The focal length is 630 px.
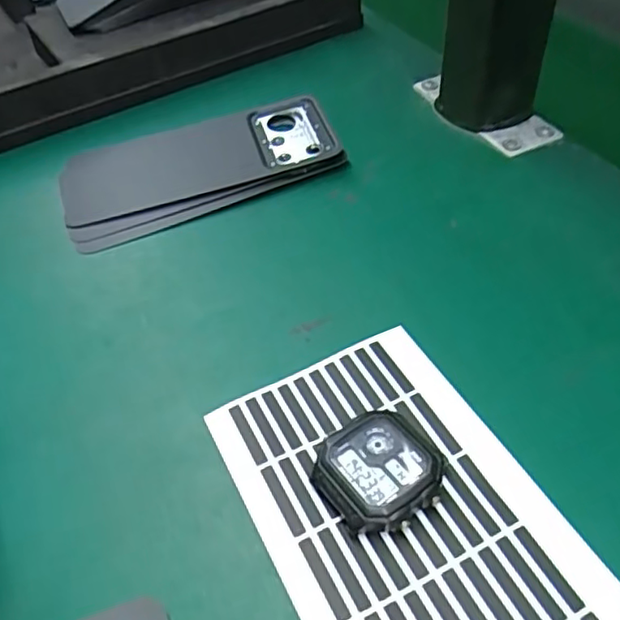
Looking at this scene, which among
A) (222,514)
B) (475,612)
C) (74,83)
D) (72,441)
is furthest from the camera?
(74,83)

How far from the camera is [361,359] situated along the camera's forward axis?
0.27 meters

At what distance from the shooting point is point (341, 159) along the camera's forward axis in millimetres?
358

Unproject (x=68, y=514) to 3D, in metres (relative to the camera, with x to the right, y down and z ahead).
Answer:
(-0.089, 0.075, 0.231)

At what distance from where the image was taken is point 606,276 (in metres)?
0.29

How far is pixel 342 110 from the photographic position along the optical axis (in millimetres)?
410

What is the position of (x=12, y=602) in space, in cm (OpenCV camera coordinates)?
(-9.9, 9.8, 21.0)

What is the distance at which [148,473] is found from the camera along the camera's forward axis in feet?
0.79

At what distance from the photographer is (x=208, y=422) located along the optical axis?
0.833 ft

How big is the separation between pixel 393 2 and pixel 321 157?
62.4 cm

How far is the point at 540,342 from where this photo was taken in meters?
0.27

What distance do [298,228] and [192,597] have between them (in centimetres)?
18.7

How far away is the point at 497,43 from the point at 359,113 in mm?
96

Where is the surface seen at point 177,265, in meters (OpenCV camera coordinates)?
(-0.068, -0.023, 0.323)

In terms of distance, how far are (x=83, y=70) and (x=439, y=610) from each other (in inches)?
14.67

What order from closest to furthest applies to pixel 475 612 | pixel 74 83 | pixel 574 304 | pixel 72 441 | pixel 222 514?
1. pixel 475 612
2. pixel 222 514
3. pixel 72 441
4. pixel 574 304
5. pixel 74 83

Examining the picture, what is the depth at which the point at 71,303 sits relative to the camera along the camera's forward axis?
0.998ft

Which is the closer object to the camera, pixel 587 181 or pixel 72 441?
pixel 72 441

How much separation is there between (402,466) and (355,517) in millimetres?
26

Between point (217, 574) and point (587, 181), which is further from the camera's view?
point (587, 181)

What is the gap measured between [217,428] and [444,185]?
18.6cm

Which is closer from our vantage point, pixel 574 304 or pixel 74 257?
pixel 574 304

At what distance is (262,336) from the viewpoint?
282 millimetres
